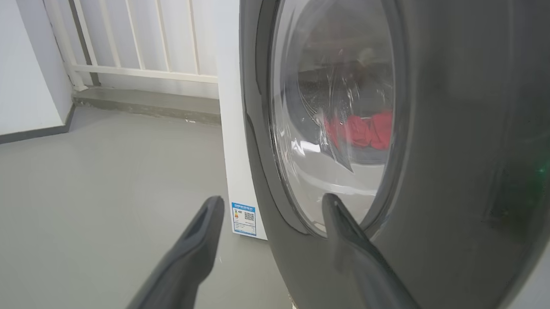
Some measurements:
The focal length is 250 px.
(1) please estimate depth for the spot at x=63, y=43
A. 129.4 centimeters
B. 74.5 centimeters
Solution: A.
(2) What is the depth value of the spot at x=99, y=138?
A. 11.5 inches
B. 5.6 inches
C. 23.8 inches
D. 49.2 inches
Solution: D.
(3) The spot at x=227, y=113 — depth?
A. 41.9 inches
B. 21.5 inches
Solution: B.
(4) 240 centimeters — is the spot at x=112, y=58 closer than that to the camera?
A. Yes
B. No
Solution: A.
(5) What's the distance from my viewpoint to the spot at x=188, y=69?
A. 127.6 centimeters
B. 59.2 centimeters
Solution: A.
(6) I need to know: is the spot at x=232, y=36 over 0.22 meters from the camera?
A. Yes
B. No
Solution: A.
